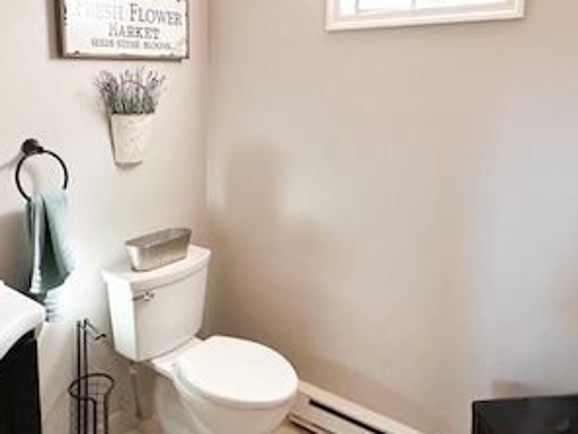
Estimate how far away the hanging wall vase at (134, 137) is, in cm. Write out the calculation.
Endpoints: (131, 114), (131, 167)
Real size ≈ 20.6 cm
Apparent size = 167 - 114 = 53 px
Focal length ≈ 490 px
Distance = focal length · real size / apparent size = 490 · 20.6 / 53 = 190.5 cm
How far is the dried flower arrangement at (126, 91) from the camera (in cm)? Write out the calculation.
Endpoints: (95, 82), (164, 82)
Real size ≈ 26.6 cm
Apparent size = 164 - 95 = 69 px
Distance = focal length · real size / apparent size = 490 · 26.6 / 69 = 188.9 cm
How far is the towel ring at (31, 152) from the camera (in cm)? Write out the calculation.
Endpoints: (30, 138), (29, 200)
Real size ≈ 20.9 cm
Apparent size = √((30 - 29)² + (200 - 138)²) = 62 px
Distance = focal length · real size / apparent size = 490 · 20.9 / 62 = 165.2 cm
